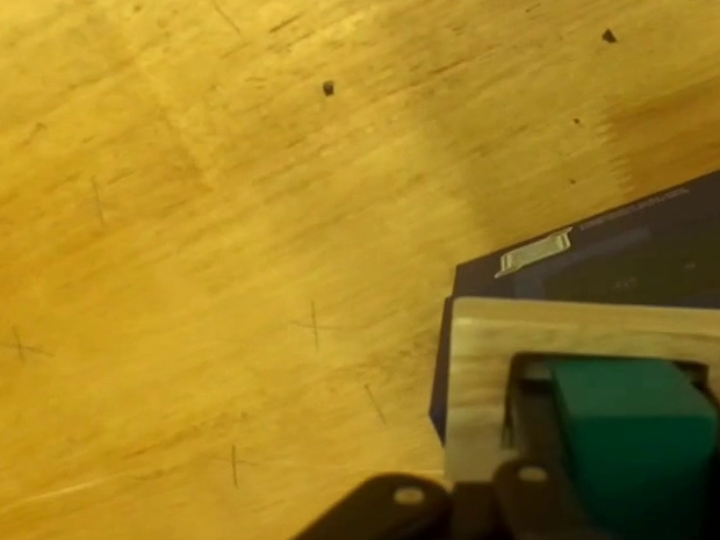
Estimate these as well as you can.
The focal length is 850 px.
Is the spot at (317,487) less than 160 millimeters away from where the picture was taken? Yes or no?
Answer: no
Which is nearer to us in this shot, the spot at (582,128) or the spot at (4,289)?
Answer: spot at (582,128)
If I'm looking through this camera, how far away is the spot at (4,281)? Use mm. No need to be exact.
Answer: 325
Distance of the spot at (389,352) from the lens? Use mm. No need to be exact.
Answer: 310
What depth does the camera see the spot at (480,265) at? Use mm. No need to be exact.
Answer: 283
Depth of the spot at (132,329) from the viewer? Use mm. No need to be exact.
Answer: 323
